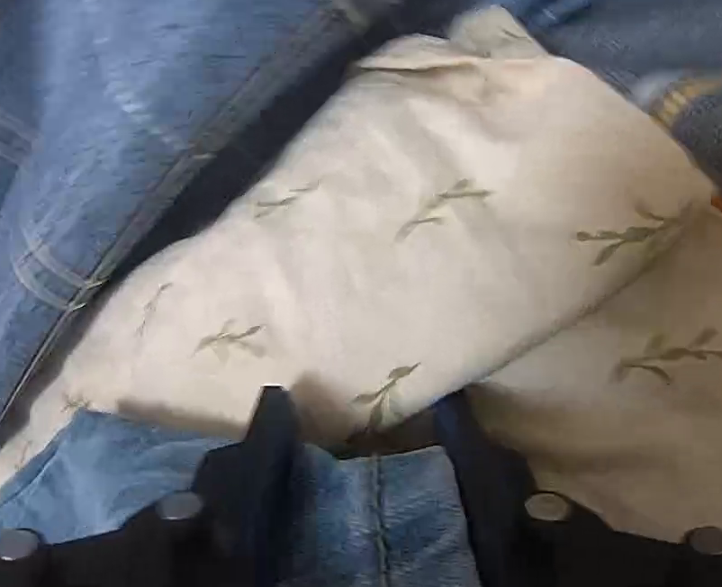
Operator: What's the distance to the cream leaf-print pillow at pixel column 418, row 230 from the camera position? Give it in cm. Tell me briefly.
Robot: 13.4 centimetres.
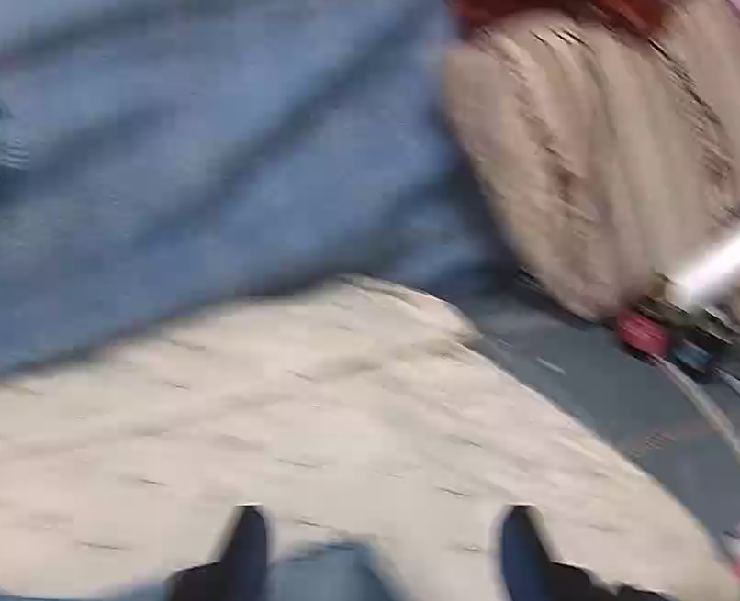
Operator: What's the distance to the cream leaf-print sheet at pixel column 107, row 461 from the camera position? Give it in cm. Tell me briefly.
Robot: 33.8 centimetres.
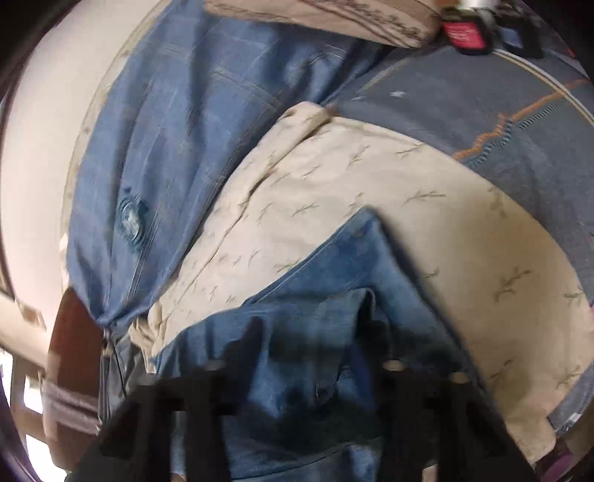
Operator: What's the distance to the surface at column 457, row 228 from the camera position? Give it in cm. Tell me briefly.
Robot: 10.9 centimetres.
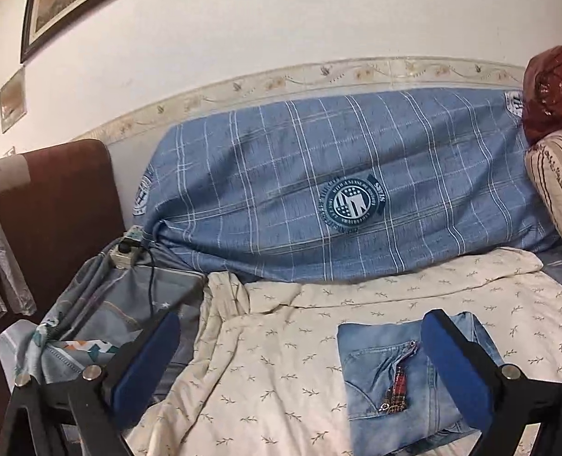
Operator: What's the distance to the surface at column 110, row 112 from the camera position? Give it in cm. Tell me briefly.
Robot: 93.2 centimetres.
